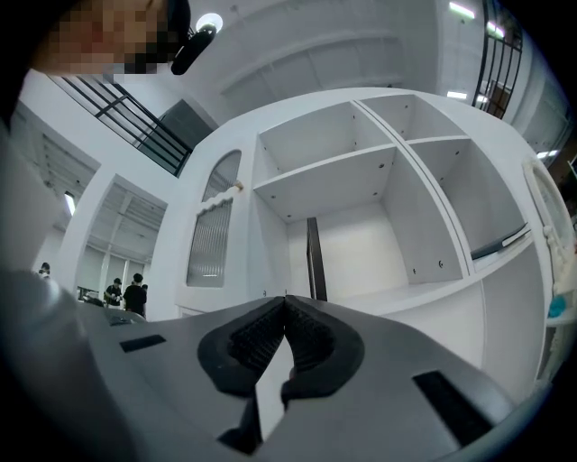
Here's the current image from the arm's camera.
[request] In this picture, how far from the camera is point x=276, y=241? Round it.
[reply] 0.42 m.
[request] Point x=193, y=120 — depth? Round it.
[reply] 2.48 m.
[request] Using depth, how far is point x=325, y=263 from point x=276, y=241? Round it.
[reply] 0.19 m.
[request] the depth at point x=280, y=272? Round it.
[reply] 0.40 m.
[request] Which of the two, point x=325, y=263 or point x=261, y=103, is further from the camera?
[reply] Point x=261, y=103.
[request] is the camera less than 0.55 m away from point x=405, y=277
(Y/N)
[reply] Y.
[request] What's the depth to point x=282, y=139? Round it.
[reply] 0.53 m.
